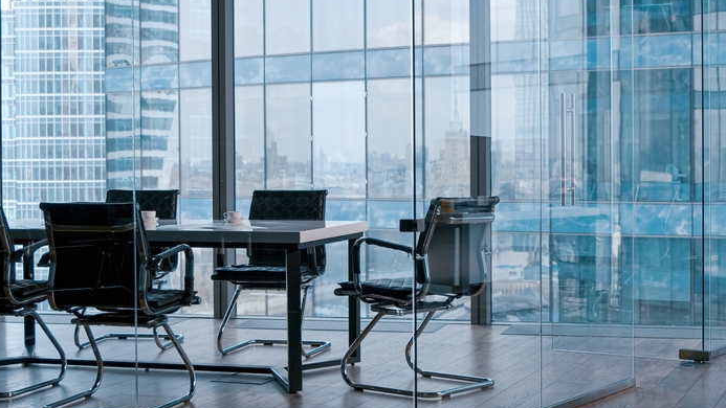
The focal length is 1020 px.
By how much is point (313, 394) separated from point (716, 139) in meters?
3.16

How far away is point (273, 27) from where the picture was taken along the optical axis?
4648 mm

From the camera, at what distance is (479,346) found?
13.1 ft

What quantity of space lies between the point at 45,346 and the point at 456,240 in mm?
1771

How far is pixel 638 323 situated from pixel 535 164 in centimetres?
184

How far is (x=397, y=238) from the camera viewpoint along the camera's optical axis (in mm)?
3865

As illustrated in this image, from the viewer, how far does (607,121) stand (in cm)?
495

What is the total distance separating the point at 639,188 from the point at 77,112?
10.1 feet

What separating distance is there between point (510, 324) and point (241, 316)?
1181 millimetres

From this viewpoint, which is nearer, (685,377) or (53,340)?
(53,340)

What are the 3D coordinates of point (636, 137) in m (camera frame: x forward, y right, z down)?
(5.45, 1.47, -0.36)

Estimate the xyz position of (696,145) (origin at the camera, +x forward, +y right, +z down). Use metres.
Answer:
(6.03, 1.98, -0.35)

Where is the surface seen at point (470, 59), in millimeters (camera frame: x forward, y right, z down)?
(3892, 412, -554)

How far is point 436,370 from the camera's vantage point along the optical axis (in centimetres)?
384

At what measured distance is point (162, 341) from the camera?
165 inches

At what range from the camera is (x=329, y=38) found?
14.3 feet

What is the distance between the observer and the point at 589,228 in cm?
480

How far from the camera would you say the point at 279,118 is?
4690 millimetres

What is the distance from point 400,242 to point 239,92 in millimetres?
1294

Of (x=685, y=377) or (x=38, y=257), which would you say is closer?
(x=38, y=257)

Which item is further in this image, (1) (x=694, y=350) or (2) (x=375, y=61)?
(1) (x=694, y=350)
